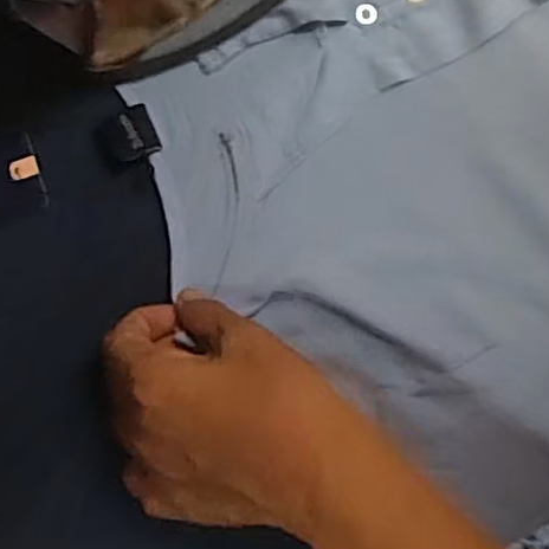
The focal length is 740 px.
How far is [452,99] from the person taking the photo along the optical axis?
0.350 meters

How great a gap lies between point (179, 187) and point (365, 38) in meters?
0.118

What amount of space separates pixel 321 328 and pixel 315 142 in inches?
3.49

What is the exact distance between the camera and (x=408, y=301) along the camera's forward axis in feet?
1.139

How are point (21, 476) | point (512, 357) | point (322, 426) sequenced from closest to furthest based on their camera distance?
point (322, 426)
point (512, 357)
point (21, 476)

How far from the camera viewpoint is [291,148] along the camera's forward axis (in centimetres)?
35.7

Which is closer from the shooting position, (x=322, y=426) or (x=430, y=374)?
(x=322, y=426)

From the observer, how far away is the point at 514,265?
34.5 centimetres

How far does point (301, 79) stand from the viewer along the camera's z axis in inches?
14.03

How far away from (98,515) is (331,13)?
0.860 ft

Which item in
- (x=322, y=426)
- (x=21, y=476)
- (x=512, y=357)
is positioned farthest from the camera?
(x=21, y=476)

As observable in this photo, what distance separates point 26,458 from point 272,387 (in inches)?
5.56

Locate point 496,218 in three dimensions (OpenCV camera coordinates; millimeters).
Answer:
(107, -27, 348)

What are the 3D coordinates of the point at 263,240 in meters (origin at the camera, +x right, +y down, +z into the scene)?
(-0.005, -0.017, 0.354)

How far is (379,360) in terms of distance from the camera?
1.140ft

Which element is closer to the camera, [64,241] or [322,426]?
[322,426]

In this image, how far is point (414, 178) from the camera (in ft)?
1.156

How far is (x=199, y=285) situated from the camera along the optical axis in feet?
1.167

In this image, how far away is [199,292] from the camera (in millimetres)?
354

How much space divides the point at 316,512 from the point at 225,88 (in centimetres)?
19.7

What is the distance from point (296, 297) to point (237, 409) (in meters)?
0.071

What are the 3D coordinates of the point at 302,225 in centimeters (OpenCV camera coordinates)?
(1.4, -2.4, 35.4)
